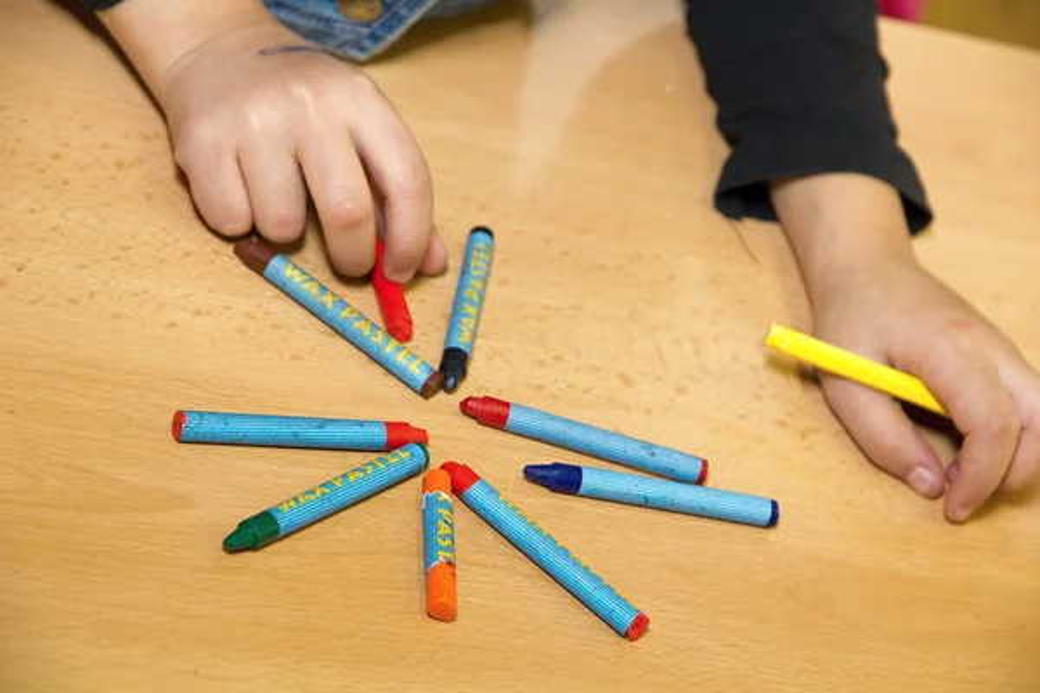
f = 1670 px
1. How far away from the viewer does the orange crayon near (439, 546) sit?
[A] 43.9 cm
[B] 23.2 cm
[A] 43.9 cm
2. What's the orange crayon near (439, 546)'s width?
0.8 cm
3. Quick check: width of the crayon near (293, 432)?
0.8 cm
4. What's the span of the crayon near (293, 432) along its longest direction?
[A] 13.4 cm
[B] 6.9 cm
[B] 6.9 cm
5. Not the length, the width: how wide is the dark blue crayon near (654, 492)?
0.8 cm
